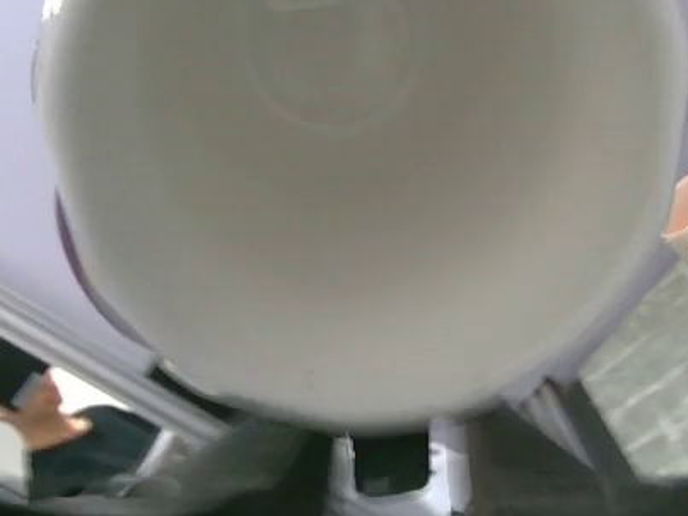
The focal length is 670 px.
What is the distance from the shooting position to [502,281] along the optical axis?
9.6 centimetres

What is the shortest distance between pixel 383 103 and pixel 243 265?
1.24 inches

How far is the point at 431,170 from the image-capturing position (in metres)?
0.102

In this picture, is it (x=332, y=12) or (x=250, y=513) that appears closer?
(x=250, y=513)

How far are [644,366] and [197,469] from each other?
27.76 inches

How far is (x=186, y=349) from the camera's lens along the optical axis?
0.090m

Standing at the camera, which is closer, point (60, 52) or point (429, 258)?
point (60, 52)

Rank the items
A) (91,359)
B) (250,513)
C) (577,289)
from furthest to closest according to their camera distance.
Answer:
(91,359) → (577,289) → (250,513)

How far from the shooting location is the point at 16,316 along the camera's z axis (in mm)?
827

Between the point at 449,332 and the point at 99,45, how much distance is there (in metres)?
0.057

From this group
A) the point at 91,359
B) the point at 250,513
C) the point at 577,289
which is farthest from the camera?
the point at 91,359

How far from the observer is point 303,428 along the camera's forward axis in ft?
0.326

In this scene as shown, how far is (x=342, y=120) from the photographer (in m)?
0.102

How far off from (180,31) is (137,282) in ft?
0.105

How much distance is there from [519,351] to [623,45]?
0.042m

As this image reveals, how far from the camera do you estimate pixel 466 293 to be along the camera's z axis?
9.7 centimetres

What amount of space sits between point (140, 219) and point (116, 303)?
0.036ft

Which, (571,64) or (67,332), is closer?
(571,64)

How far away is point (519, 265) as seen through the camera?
0.311 ft

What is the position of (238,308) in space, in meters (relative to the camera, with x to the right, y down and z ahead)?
(-0.014, 0.007, 0.095)

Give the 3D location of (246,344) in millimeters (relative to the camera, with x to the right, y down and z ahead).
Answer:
(-13, 12, 93)

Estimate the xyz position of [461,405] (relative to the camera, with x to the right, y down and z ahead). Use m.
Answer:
(0.018, 0.022, 0.099)

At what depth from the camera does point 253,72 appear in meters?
0.097
